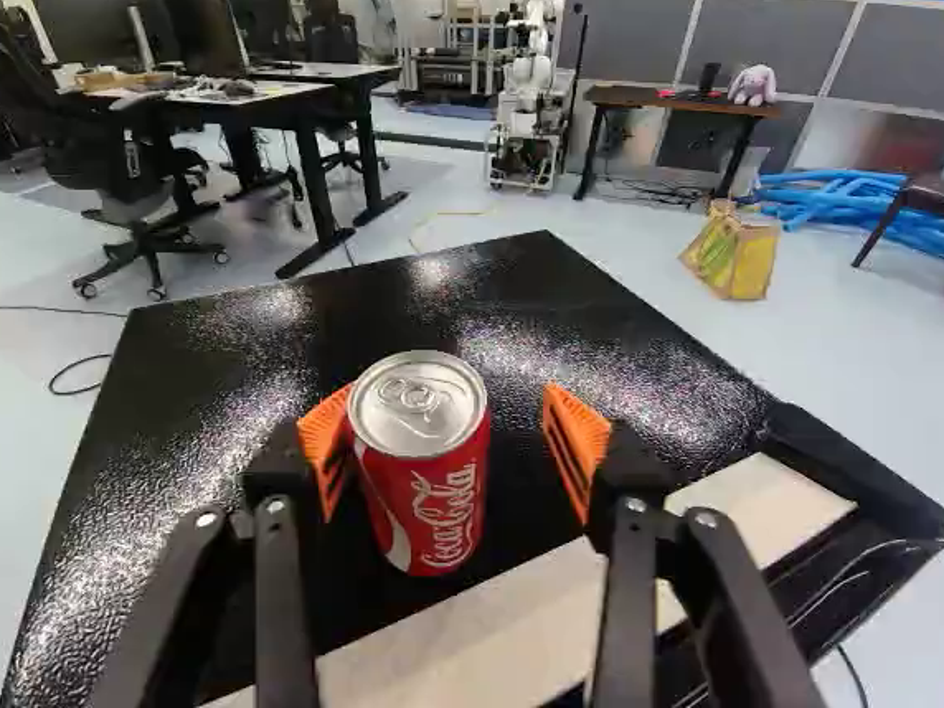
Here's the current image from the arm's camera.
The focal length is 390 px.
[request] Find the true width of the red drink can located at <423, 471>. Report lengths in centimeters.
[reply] I'd say 5.0 cm.
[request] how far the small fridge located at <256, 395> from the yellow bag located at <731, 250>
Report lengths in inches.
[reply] It comes to 83.5 in.
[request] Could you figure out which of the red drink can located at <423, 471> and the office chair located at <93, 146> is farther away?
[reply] My answer is the office chair.
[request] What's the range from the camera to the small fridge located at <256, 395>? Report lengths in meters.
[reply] Depth: 0.298 m.
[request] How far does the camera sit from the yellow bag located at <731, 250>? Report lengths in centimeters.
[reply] Approximately 180.4 cm.
